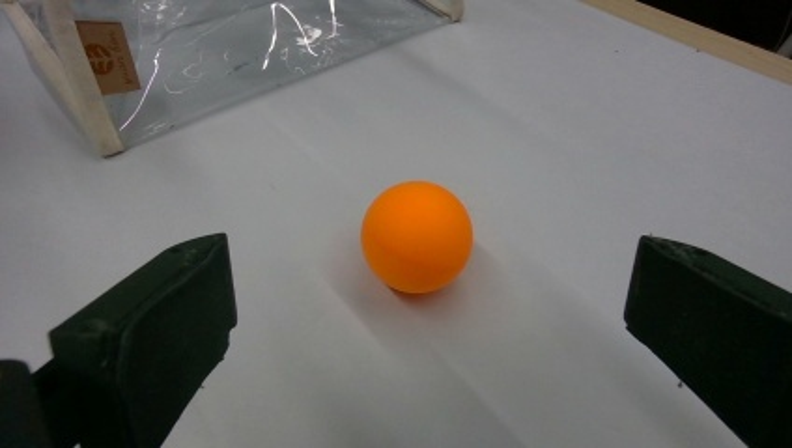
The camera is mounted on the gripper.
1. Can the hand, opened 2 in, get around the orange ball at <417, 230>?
yes
